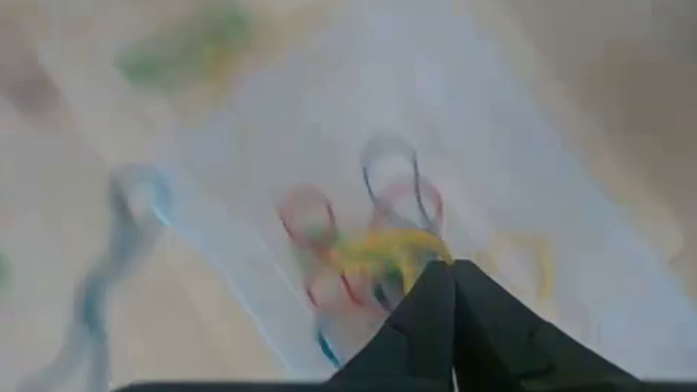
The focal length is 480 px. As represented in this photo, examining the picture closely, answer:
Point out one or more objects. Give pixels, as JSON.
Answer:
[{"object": "yellow rubber band", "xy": [380, 249]}]

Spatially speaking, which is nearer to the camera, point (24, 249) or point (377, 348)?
point (377, 348)

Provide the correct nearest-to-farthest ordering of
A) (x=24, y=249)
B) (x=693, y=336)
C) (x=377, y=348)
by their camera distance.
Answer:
(x=377, y=348) → (x=693, y=336) → (x=24, y=249)

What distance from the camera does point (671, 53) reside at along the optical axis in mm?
242

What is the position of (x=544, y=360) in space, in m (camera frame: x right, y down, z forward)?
(0.025, 0.021, 0.059)

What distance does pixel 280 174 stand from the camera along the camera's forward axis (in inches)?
10.19

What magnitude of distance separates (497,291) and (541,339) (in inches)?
0.81

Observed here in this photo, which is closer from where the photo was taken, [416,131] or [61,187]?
[416,131]

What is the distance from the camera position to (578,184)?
9.37 inches

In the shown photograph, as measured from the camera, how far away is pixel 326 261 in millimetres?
248

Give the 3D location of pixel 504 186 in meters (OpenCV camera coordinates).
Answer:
(0.081, -0.005, 0.243)

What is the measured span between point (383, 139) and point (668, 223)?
0.153 metres

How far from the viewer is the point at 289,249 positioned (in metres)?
0.252

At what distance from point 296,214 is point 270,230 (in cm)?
1.6

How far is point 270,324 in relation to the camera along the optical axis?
247mm

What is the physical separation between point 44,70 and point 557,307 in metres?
0.310

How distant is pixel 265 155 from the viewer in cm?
26.2

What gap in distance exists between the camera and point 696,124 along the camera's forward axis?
0.235 metres
